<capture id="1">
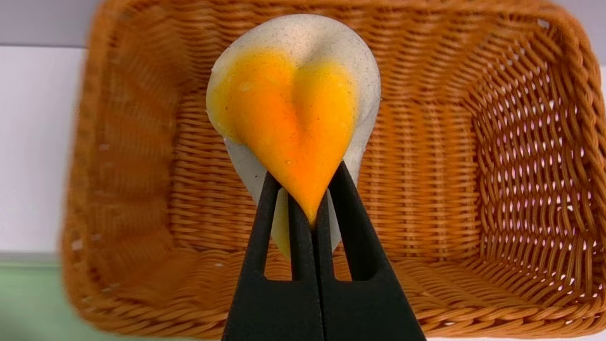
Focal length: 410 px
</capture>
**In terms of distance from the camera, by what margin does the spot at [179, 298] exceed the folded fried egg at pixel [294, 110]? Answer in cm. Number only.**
11.2

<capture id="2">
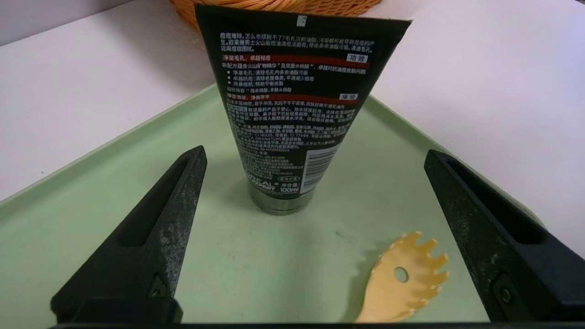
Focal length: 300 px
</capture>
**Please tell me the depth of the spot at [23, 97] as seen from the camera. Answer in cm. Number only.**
23.9

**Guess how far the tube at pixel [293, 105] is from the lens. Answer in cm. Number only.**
13.0

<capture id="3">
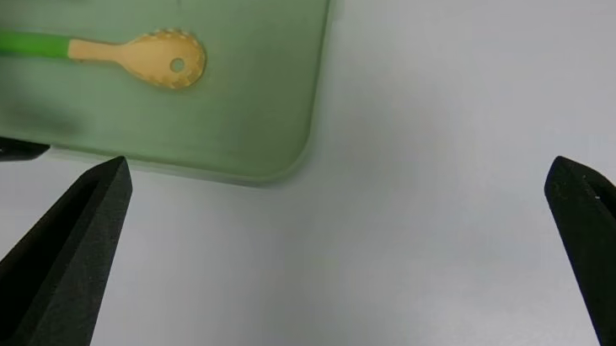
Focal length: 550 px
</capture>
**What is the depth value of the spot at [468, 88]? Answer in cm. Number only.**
33.4

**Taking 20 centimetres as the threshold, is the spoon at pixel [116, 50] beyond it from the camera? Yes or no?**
Yes.

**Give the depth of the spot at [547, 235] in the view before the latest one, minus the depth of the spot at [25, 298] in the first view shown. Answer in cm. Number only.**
-18.8

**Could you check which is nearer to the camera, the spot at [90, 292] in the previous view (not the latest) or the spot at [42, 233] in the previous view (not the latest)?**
spot at [90, 292] in the previous view (not the latest)

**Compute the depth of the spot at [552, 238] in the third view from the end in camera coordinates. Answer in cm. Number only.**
25.8

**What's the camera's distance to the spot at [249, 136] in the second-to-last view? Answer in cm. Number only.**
14.0

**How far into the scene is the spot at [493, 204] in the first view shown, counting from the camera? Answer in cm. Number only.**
30.3

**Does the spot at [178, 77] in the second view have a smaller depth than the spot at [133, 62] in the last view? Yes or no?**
Yes.

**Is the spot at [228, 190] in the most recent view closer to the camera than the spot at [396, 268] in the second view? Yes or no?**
No.

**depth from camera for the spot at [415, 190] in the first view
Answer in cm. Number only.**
31.1

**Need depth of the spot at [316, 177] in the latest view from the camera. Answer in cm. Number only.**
34.4

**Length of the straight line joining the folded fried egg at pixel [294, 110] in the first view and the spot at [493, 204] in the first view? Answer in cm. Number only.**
24.7

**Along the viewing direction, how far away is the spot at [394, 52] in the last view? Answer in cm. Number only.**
34.6

